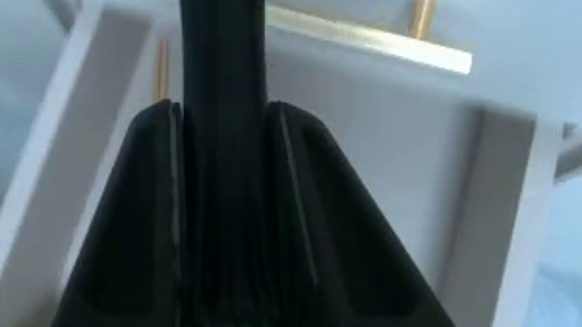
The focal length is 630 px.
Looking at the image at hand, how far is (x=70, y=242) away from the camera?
0.561 meters

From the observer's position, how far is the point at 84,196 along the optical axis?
0.564m

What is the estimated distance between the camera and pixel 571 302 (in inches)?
35.70

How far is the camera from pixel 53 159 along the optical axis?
481mm

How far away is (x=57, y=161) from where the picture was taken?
1.606 ft

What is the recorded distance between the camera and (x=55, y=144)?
0.478 meters

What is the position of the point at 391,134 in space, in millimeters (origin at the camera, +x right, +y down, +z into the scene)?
(83, -25, 569)

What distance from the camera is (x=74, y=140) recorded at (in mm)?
513

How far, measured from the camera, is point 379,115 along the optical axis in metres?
0.568

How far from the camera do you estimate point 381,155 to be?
22.56 inches
